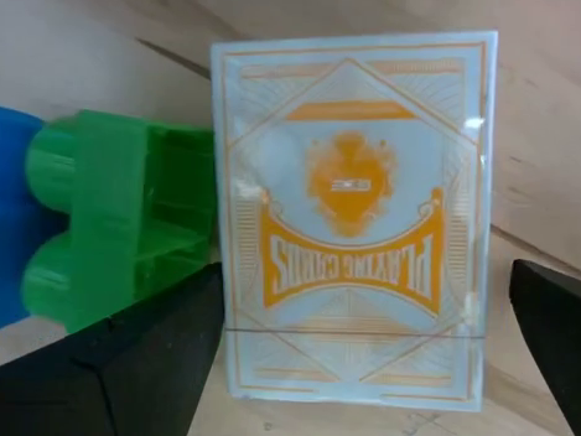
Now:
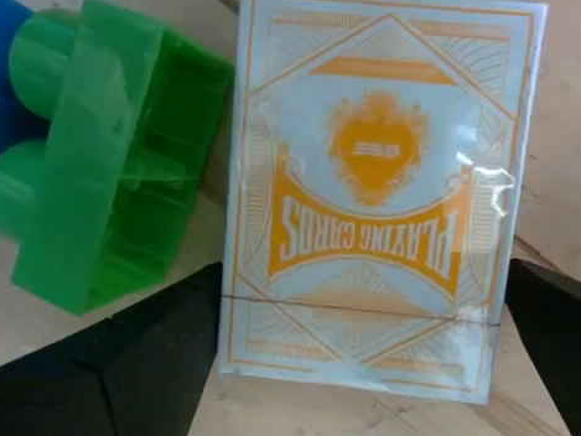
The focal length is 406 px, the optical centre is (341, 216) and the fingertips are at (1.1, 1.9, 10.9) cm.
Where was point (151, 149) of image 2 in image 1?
[161, 219]
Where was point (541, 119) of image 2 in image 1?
[517, 121]
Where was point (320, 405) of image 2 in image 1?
[358, 422]
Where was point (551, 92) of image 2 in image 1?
[521, 93]
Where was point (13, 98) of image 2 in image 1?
[35, 201]
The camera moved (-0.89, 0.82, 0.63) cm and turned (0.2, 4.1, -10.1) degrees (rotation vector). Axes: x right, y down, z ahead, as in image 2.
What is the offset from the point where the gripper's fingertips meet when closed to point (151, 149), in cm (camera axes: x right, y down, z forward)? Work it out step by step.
Same point in image 1: (161, 219)
Lens distortion: small
Corrected for the turn = (161, 219) rotated by (-0.2, -4.1, 10.1) degrees = (127, 185)
Disparity in y = 185 − 149 = 36 px
Pixels from centre = 185 − 216 = -31 px
Depth = (focal length × move down − pixels from centre × move ahead) ÷ disparity = (406 × 0.82 − (-31) × 0.63) ÷ 36 = (332.92 − (-19.53)) ÷ 36 = 352.45 ÷ 36 = 9.8 cm
Right of the camera = (x − centre x) × depth ÷ focal length = (151 − 341) × 9.8 ÷ 406 = -4.6 cm
Down from the camera = (y − centre y) × depth ÷ focal length = (149 − 216) × 9.8 ÷ 406 = -1.6 cm
From the fingertips = (right, down, depth) − fingertips = (-4.6, -1.6, 9.8) − (1.1, 1.9, 10.9) = (-5.7, -3.5, -1.1) cm
Between the fingers? no
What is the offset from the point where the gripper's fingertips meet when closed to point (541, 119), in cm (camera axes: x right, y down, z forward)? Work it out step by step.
Same point in image 1: (517, 121)
Lens distortion: small
Corrected for the turn = (517, 121) rotated by (-0.2, -4.1, 10.1) degrees = (497, 154)
Disparity in x = 497 − 541 = -44 px
Pixels from centre = 497 − 341 = 156 px
Depth = (focal length × move right − pixels from centre × move ahead) ÷ disparity = (406 × (-0.89) − 156 × 0.63) ÷ (-44) = (-361.34 − 98.28) ÷ (-44) = -459.62 ÷ (-44) = 10.4 cm
Right of the camera = (x − centre x) × depth ÷ focal length = (541 − 341) × 10.4 ÷ 406 = 5.1 cm
Down from the camera = (y − centre y) × depth ÷ focal length = (119 − 216) × 10.4 ÷ 406 = -2.5 cm
From the fingertips = (right, down, depth) − fingertips = (5.1, -2.5, 10.4) − (1.1, 1.9, 10.9) = (4.0, -4.4, -0.5) cm
Between the fingers? no
